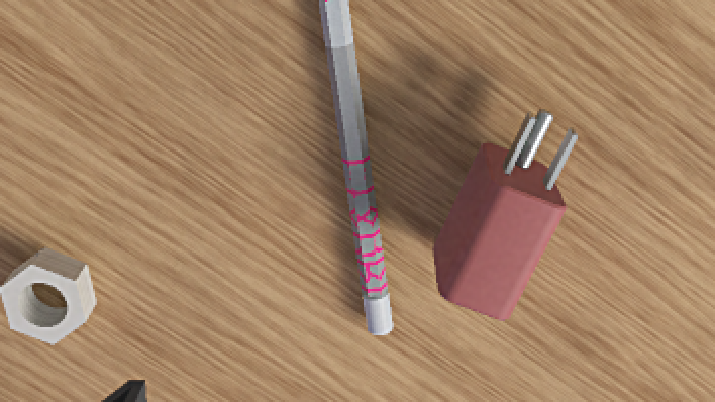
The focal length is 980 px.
Which has the lower depth value, the nut located at (41, 314) or the charger located at (501, 221)? Answer in a sentence.
Of the charger located at (501, 221) and the nut located at (41, 314), the one nearer the lens is the charger.
From the camera, how far is the spot at (358, 253) (centimeters)? Answer in a sentence.
The spot at (358, 253) has a depth from the camera of 31.3 centimetres.
Q: distance between the nut located at (41, 314) and the charger located at (501, 221) (centimeters)? Answer in a sentence.
Taking depth into account, the nut located at (41, 314) and the charger located at (501, 221) are 15.7 centimetres apart.
How far away does the spot at (580, 71) sit from the point where this was shot (centimeters)? Answer in a sentence.
The spot at (580, 71) sits 29.6 centimetres from the camera.
What depth would a depth sensor at the camera report for the pencil located at (348, 108) (centimeters)? Answer in a sentence.
The pencil located at (348, 108) lies at roughly 29.3 centimetres from the camera.
